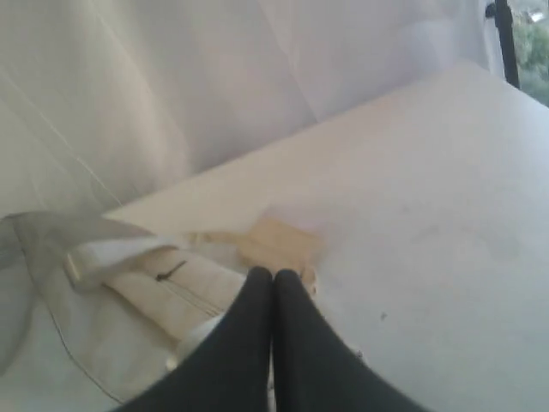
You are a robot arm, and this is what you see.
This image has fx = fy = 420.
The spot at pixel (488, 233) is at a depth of 39.7 centimeters.
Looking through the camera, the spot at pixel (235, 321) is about 8.7 centimeters away.
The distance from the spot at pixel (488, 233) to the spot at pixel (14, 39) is 74.9 centimeters.
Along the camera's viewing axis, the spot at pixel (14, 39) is 69.7 centimeters out.
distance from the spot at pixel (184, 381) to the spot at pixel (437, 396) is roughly 29.6 centimeters
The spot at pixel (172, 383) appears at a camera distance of 6.5 centimeters.
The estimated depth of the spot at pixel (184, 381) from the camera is 6.6 centimeters.
